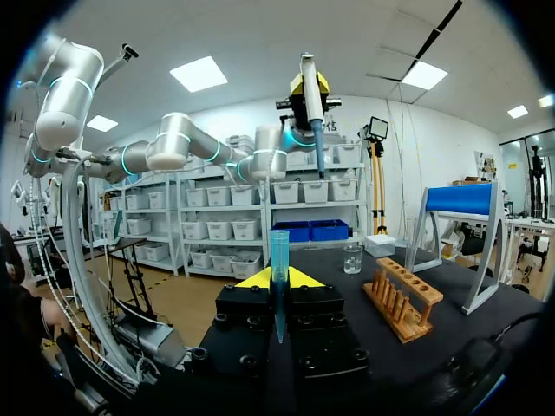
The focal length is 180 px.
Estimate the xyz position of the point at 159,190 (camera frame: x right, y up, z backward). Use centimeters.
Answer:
(-212.9, 21.2, -267.9)

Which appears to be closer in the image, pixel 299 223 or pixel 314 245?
pixel 314 245

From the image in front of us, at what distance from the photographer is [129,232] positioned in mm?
2337

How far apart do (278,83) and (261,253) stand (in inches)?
92.01

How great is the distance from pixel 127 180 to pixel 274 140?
3387 mm

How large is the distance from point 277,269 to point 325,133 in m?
2.68

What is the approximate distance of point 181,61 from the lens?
4.680 ft

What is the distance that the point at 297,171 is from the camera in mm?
2284

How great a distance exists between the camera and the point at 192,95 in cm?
221.9

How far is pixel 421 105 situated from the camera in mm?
2268

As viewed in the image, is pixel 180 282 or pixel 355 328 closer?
pixel 355 328

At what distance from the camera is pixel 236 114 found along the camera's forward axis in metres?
2.62

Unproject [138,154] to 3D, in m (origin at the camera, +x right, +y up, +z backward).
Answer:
(-0.476, 0.159, -0.457)

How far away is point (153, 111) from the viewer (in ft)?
7.69

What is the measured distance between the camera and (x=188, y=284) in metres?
1.91

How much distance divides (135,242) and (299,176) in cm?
201.9

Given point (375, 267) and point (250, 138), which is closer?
point (375, 267)

